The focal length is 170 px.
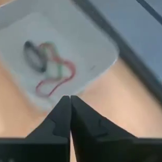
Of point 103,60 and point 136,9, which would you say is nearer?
point 103,60

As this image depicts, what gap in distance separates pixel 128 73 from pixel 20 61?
0.658 ft

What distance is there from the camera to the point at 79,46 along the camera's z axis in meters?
0.303

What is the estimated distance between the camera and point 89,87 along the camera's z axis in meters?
0.304

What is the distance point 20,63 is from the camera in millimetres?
283

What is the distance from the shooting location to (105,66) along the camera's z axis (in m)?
0.248

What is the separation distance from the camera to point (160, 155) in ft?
0.124

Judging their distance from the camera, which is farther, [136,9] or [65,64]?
[136,9]

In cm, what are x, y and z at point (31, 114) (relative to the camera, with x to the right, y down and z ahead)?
(-7.8, 5.3, 26.0)

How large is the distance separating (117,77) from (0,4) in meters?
0.245

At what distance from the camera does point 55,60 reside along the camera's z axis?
30.3 cm

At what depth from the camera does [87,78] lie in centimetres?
30.4

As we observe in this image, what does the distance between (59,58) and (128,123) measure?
0.162 metres

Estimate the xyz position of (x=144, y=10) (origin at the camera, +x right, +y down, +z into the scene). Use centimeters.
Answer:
(48.4, -54.7, 140.3)

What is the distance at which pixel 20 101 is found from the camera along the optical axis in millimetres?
262

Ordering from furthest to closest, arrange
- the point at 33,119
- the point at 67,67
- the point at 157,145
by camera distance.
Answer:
the point at 67,67, the point at 33,119, the point at 157,145

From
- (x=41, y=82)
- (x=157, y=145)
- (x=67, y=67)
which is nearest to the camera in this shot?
(x=157, y=145)

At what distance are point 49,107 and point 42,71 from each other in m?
0.065

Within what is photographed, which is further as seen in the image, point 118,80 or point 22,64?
point 118,80

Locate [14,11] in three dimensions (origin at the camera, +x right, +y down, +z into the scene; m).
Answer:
(-0.118, -0.125, 0.284)

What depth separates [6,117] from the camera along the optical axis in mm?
247

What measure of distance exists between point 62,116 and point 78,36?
0.231 meters

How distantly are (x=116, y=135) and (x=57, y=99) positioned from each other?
0.219m
